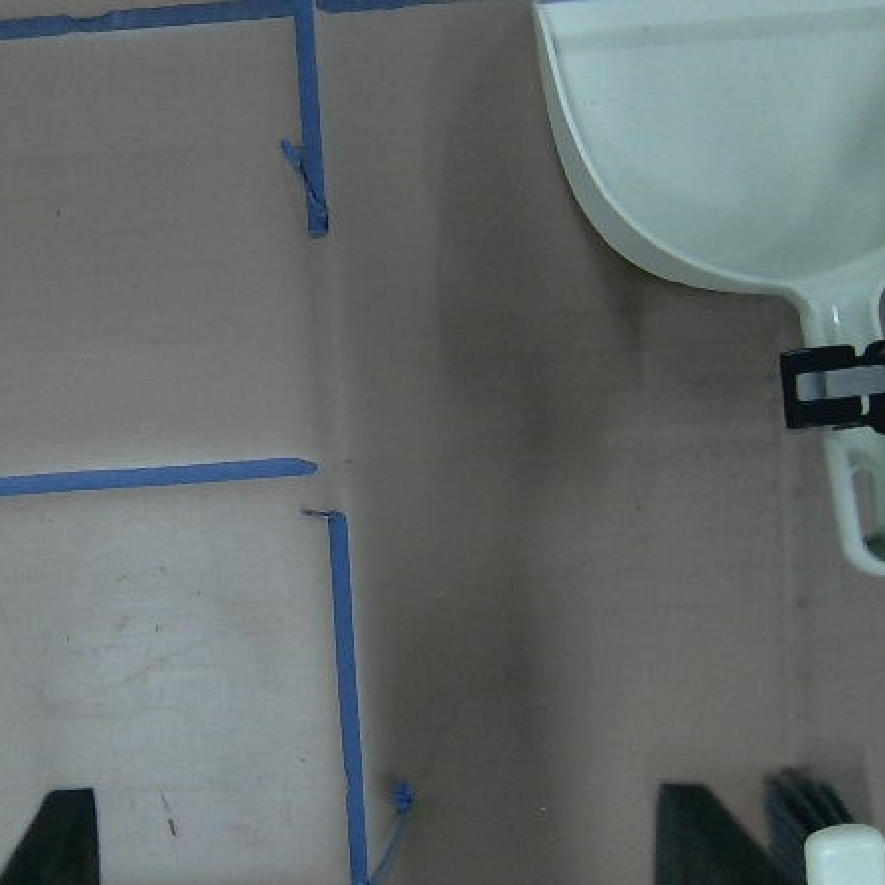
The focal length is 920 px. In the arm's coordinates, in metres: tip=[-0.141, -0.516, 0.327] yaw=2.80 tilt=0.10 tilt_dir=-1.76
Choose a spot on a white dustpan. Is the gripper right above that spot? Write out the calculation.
White dustpan: at (749, 149)
Spot straight below the gripper: (352, 575)
Offset right in the image ≈ 0.213 m
Offset up in the image ≈ 0.220 m
Image right, in the arm's axes = (cos(yaw), sin(yaw)) = (cos(2.80), sin(2.80)) = (-0.942, 0.335)
Image up, in the arm's axes = (-sin(yaw), cos(yaw)) = (-0.335, -0.942)
Move = offset right × image right + offset up × image up = 0.213 × (-0.942, 0.335) + 0.220 × (-0.335, -0.942) = (-0.274, -0.136) m
Goal = tip + move = (-0.141, -0.516) + (-0.274, -0.136) = (-0.415, -0.652) m
Distance to move = √((-0.274)² + (-0.136)²) = 0.306 m
Lined up (within 0.02 m)? 0.306 ≥ 0.02, so no
